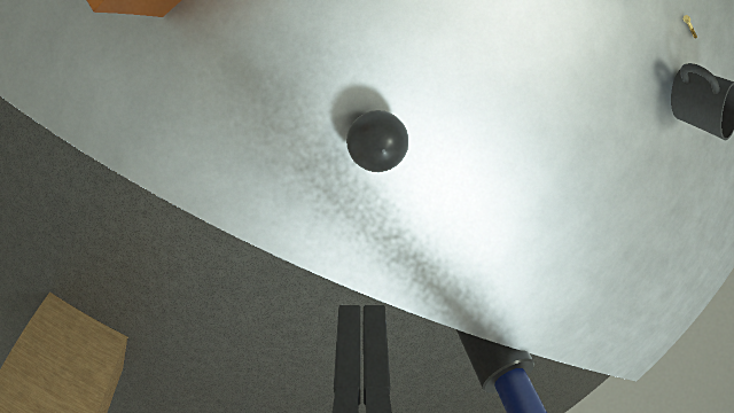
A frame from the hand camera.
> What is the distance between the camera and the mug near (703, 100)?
21.3 cm.
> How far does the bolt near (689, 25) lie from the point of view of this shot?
21.2 cm.
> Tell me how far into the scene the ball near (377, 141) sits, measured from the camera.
20.1 cm.
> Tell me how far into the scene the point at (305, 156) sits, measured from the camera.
24.2 cm.
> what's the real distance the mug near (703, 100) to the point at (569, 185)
20.8 cm.
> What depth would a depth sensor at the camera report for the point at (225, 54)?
19.6 cm.
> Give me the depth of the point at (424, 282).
32.0 cm.
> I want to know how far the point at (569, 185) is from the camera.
29.3 cm.
